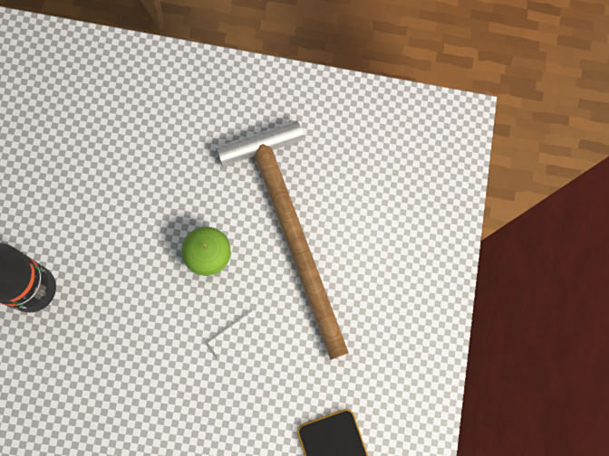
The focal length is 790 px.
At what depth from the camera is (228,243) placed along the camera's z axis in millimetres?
961

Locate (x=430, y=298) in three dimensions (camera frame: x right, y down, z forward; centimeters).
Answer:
(15.9, 8.9, 100.3)

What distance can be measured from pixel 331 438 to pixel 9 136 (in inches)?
21.73

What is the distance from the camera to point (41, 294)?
915 mm

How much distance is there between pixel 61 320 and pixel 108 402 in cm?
11.5

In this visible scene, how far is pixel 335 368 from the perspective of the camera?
97.6cm

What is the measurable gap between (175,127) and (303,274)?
256mm

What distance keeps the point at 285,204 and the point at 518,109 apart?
121.9cm

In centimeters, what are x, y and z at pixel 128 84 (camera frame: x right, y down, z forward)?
(-22.9, -18.7, 103.3)

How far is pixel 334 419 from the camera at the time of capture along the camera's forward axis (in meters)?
0.955

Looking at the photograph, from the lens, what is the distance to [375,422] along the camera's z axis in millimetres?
966

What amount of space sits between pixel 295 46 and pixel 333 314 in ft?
3.926

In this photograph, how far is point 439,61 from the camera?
6.696 ft

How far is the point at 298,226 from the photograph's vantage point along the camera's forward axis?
98.6 centimetres

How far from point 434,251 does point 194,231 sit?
12.09 inches

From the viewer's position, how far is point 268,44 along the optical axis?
6.613 feet

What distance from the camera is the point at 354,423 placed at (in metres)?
0.956

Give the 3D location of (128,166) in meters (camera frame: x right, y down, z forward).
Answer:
(-0.224, -0.078, 1.010)
